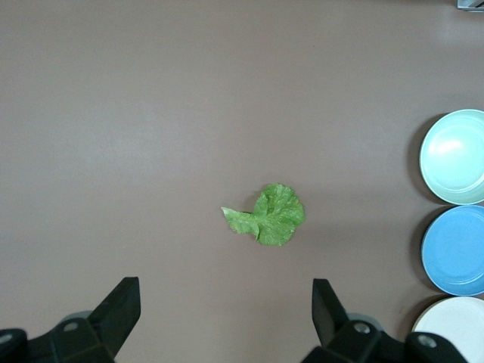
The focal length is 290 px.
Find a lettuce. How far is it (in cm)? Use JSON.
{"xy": [270, 216], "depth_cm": 61.5}
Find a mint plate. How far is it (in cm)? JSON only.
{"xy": [458, 157], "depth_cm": 61.9}
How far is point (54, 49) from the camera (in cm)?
58.3
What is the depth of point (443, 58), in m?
0.615
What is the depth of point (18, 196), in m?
0.599
